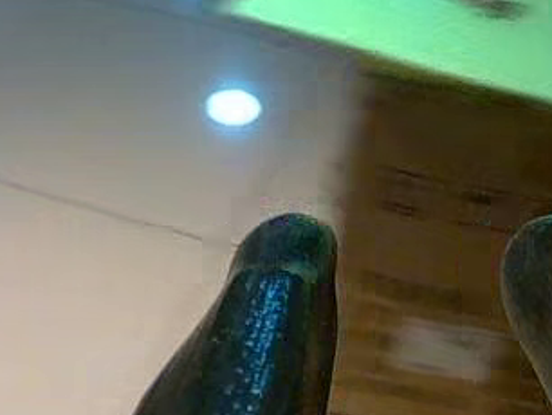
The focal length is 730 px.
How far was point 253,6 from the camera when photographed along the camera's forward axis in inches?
18.59

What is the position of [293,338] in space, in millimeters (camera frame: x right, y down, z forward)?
(2, 13, 71)

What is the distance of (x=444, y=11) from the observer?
0.493 meters

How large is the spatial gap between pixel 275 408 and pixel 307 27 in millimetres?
420

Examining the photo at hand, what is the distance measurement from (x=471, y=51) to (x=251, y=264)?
417 mm

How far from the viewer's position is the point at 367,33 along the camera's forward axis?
46.4cm

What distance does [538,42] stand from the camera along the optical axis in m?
0.480

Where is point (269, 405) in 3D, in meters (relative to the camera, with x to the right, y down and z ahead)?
(0.000, 0.017, 0.064)

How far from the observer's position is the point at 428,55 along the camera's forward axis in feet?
1.493

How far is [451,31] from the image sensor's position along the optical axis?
1.567 feet

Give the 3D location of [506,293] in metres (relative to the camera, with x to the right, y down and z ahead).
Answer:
(0.033, 0.012, 0.103)

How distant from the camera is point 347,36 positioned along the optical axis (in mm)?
459

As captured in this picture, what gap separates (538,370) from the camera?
0.093 meters

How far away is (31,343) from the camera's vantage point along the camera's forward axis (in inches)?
36.27
